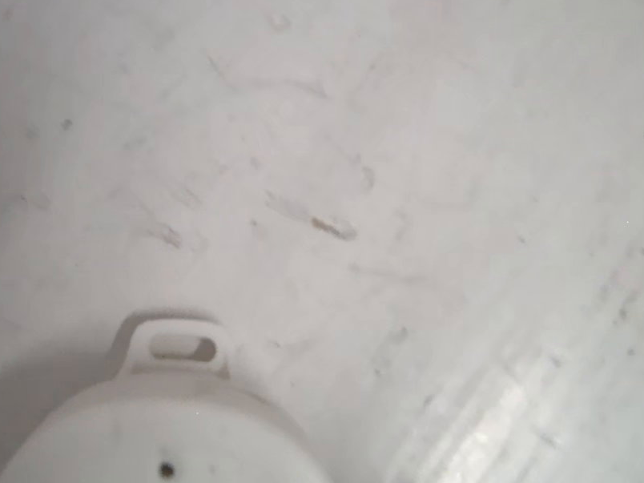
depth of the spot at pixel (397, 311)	9.9 cm
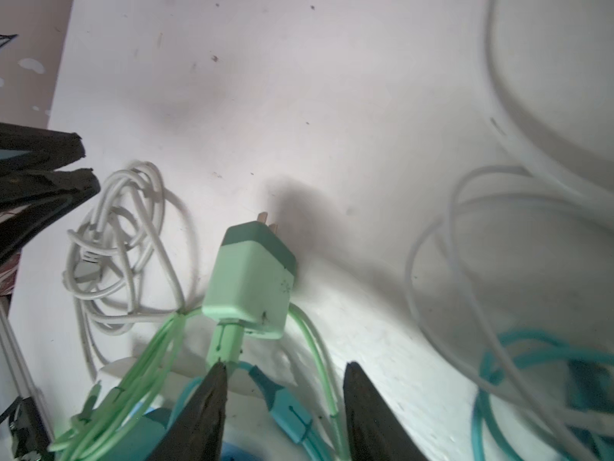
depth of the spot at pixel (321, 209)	14.9 cm
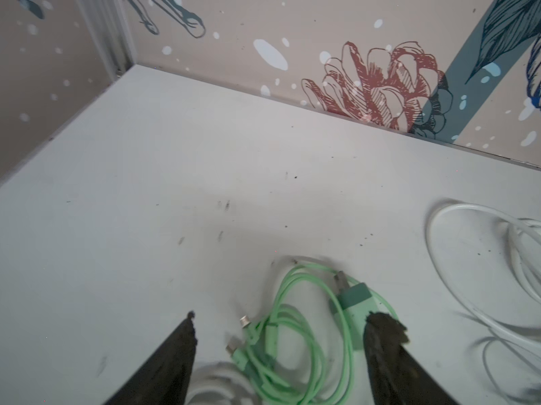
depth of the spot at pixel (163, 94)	36.6 cm
